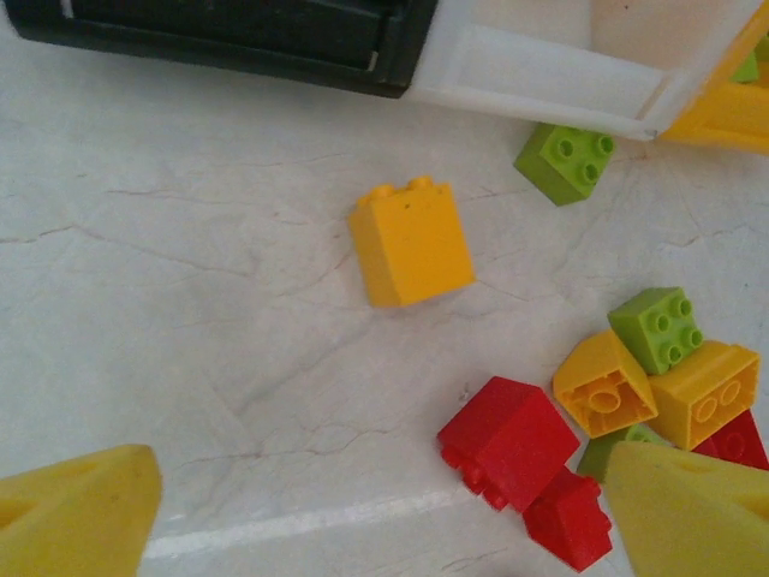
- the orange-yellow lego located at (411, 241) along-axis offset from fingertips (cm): 9
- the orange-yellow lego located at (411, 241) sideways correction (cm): 1 to the right
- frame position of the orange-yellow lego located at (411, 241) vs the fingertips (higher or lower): higher
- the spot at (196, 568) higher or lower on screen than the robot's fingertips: lower
